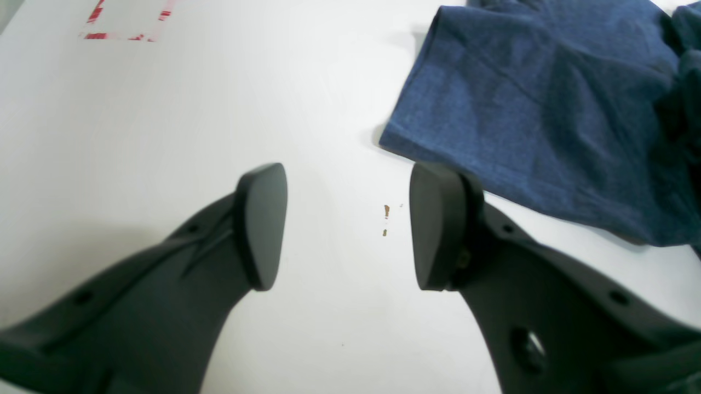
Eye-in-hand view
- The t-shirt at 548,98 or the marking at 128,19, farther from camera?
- The marking is more distant.
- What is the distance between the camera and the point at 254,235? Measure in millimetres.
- 88 mm from the camera.
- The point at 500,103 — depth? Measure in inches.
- It's 9.6 in away.
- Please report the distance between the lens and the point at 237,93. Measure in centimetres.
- 26.0 cm, roughly.
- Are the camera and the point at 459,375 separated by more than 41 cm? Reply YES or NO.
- NO
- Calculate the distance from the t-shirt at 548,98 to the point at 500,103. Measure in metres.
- ~0.038 m
